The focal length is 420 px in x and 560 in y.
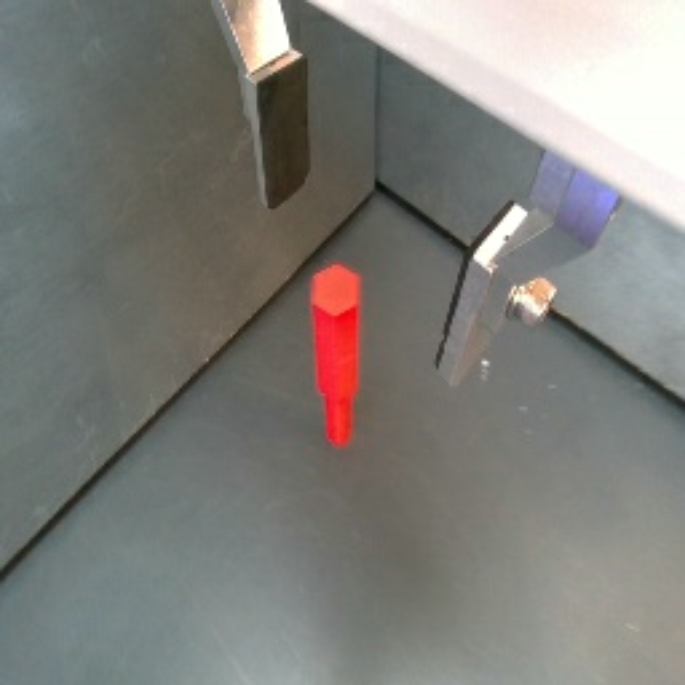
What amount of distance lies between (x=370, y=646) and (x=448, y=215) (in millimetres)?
238

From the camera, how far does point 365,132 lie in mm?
345

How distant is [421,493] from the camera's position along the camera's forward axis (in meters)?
0.244

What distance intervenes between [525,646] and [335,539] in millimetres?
103

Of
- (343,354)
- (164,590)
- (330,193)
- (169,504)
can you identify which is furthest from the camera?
(330,193)

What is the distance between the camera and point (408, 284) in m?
0.316

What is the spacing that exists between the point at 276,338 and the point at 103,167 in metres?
0.132

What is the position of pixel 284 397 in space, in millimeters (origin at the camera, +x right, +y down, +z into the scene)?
(-32, 25, 274)

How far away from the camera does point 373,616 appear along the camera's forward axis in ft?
0.704

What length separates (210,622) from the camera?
214 mm

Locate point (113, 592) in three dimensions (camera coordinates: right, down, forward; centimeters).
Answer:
(-11.8, 9.9, 22.1)

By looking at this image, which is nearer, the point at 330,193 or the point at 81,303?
the point at 81,303

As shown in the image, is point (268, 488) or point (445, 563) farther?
point (268, 488)

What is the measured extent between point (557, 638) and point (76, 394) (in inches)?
10.86

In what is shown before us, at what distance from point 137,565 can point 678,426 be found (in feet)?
1.079

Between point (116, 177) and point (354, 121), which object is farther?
point (354, 121)

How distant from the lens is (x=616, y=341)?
0.904 feet

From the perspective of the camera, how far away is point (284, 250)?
309 mm

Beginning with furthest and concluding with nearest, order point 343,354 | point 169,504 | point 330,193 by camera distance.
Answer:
point 330,193 > point 169,504 > point 343,354

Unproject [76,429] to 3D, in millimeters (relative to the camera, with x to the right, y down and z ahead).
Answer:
(-147, 36, 237)

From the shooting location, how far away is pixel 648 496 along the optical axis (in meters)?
0.241

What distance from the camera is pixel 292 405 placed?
0.891 feet

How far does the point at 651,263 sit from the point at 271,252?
252 mm
